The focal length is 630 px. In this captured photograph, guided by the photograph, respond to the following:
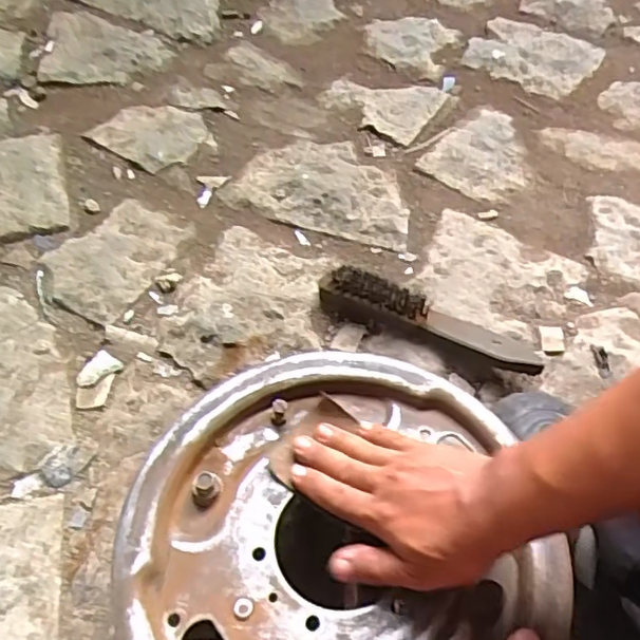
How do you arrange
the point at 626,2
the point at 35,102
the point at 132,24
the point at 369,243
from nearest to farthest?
1. the point at 369,243
2. the point at 35,102
3. the point at 132,24
4. the point at 626,2

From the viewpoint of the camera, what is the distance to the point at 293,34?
37.15 inches

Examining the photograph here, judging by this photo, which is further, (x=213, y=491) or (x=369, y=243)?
(x=369, y=243)

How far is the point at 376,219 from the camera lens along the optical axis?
72.6 cm

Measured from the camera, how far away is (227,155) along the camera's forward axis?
2.609 feet

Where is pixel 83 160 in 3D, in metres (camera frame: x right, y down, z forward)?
(-0.284, -0.193, 0.760)

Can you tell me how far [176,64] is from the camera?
881 millimetres

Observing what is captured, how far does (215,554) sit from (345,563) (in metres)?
0.089

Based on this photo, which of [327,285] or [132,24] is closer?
[327,285]

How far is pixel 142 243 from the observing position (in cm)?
69.9

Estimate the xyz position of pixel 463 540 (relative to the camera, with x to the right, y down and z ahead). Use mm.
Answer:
(85, 130, 374)

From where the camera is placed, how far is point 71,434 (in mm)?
574

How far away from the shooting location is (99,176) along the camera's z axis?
29.54 inches

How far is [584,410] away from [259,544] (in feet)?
0.764

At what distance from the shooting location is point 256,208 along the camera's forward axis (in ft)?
2.434

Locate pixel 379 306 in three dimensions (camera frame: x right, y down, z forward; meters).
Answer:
(0.060, -0.013, 0.634)

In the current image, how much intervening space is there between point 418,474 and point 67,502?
31.3cm

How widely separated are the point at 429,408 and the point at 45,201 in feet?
1.586

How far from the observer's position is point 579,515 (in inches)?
13.20

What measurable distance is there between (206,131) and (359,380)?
17.83 inches

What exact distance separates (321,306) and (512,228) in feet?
0.842

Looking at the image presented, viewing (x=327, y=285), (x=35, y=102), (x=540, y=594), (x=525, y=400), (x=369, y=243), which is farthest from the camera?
(x=35, y=102)

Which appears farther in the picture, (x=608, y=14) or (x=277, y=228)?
(x=608, y=14)
